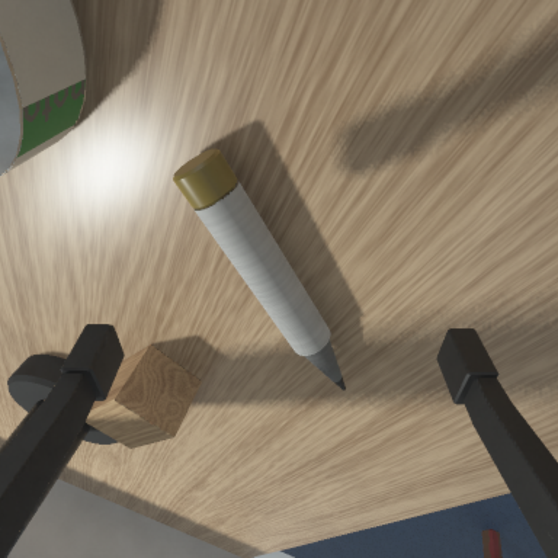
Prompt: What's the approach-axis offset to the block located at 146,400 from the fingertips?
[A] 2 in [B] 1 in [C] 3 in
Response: [A] 2 in

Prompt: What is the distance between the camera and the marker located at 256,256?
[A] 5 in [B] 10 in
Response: [A] 5 in

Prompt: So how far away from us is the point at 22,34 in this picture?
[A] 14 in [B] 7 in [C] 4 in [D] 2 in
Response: [C] 4 in

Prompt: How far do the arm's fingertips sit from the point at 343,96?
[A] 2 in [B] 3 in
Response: [B] 3 in

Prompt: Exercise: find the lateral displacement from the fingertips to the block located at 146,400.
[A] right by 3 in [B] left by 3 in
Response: [B] left by 3 in

